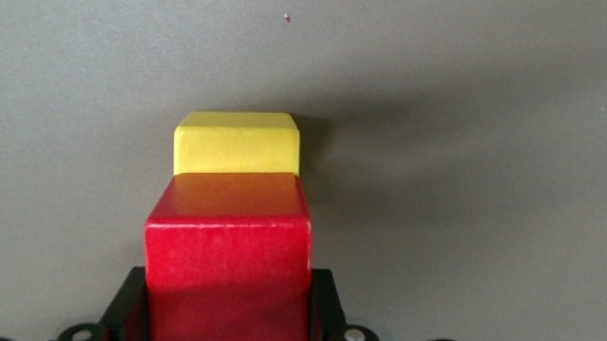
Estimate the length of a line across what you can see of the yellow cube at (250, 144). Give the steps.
True size ≈ 4.8 cm
Opposite edges: (173, 144), (299, 144)
Size in the image = 299 − 173 = 126 px
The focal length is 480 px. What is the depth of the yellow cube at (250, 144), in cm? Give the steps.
Depth = focal length × true size / size in the image = 480 × 4.8 / 126 = 18.3 cm
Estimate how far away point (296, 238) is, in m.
0.137
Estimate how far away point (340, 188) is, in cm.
23.3
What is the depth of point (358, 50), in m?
0.224
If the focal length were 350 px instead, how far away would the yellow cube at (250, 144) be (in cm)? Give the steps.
Depth = focal length × true size / size in the image = 350 × 4.8 / 126 = 13.3 cm
